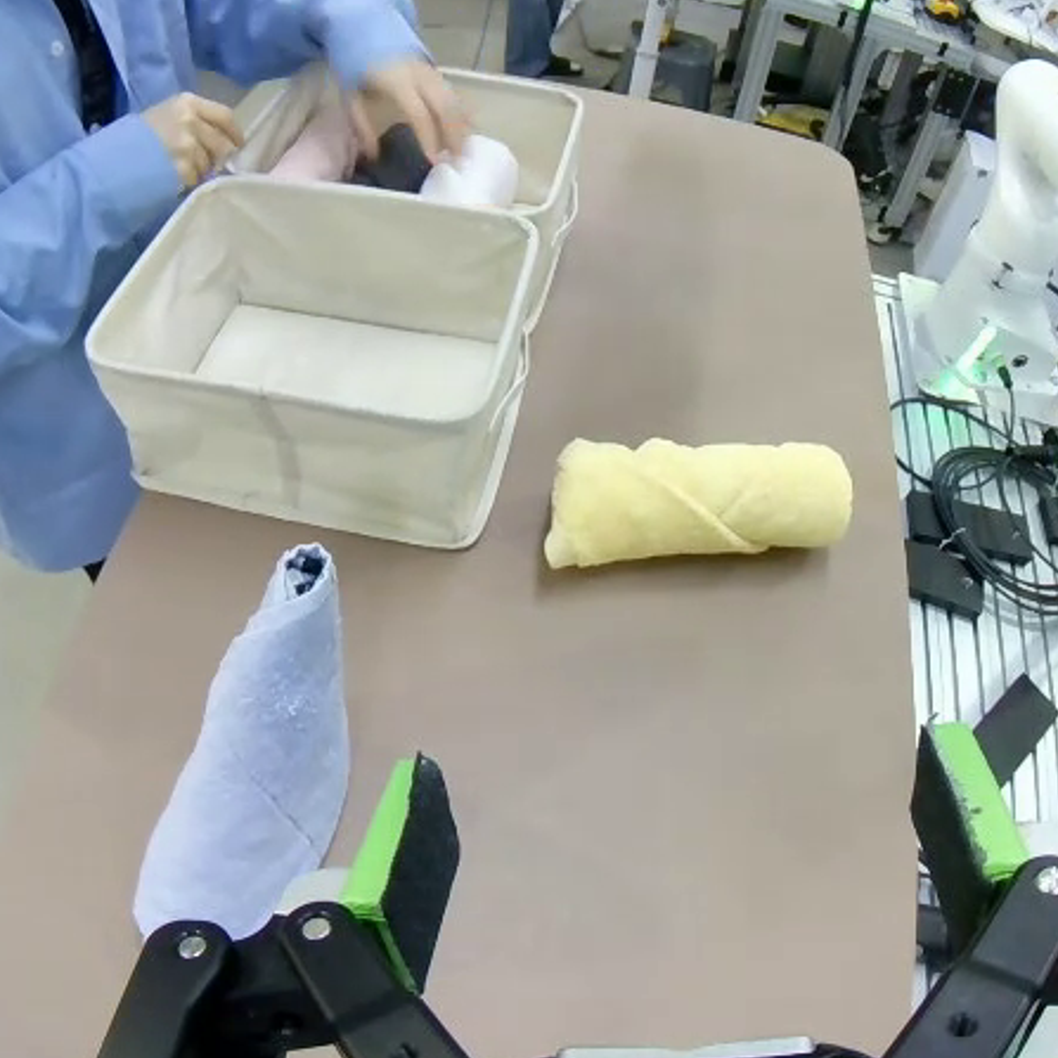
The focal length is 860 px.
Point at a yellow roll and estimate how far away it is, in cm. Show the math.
Position in the image: (659, 500)
Opposite edges: (698, 448), (698, 552)
Span in pixels = 552 - 448 = 104 px
Physical span: about 7.3 cm
Distance = focal length * physical span / span in pixels = 860 * 7.3 / 104 = 60.4 cm
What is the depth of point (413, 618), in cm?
57.1
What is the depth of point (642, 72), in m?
2.115
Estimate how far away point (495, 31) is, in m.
3.179
